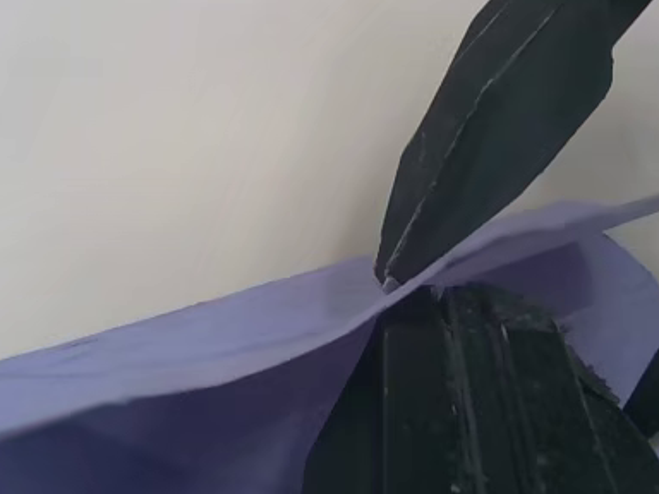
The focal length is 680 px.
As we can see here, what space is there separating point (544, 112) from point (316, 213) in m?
0.084

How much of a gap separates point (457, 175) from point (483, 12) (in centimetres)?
2.7

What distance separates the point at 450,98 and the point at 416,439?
52mm

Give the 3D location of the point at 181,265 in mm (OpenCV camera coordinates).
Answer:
(-33, 4, 154)

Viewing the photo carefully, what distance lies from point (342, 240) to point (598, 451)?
109 mm

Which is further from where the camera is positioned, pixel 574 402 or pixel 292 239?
pixel 292 239

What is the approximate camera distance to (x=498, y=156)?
92mm

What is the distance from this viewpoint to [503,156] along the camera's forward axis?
0.092m

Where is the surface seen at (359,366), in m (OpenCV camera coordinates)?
(0.003, 0.013, 0.075)

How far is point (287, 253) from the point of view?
0.161 m

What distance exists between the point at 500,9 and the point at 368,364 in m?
0.057

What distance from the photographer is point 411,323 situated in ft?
0.239

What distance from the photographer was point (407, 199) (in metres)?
0.095

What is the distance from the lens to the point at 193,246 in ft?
0.524

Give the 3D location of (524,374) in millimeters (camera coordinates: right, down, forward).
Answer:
(19, 13, 66)

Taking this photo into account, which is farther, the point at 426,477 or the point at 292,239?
the point at 292,239

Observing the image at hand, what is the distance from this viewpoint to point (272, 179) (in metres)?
0.179

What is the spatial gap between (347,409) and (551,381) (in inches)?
0.83

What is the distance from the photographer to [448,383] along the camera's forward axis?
64mm

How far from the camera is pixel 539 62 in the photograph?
0.302 ft
